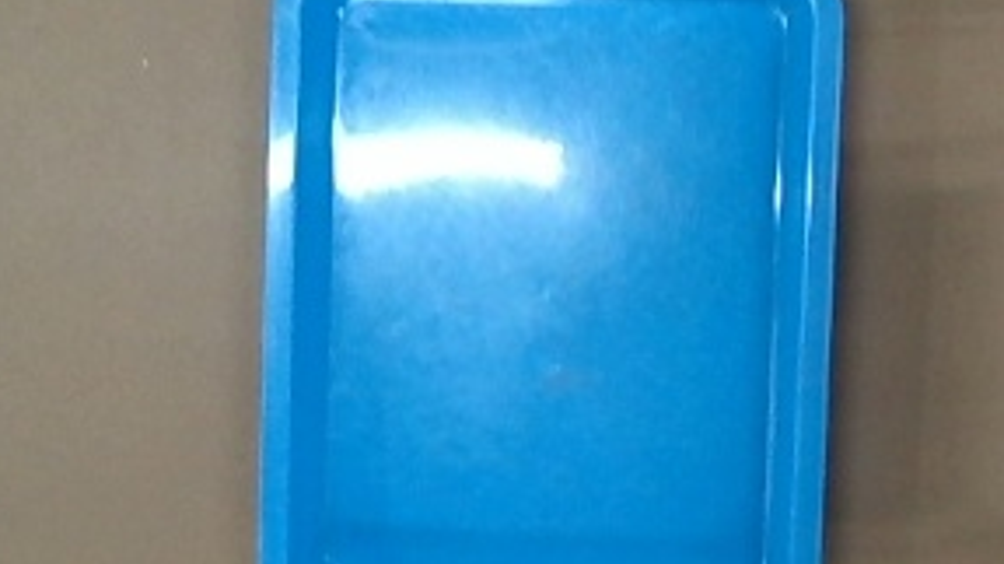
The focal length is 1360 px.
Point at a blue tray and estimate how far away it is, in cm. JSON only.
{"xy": [543, 338], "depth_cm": 65.7}
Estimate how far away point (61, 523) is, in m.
0.675
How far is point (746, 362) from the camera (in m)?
0.653
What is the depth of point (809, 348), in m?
0.627
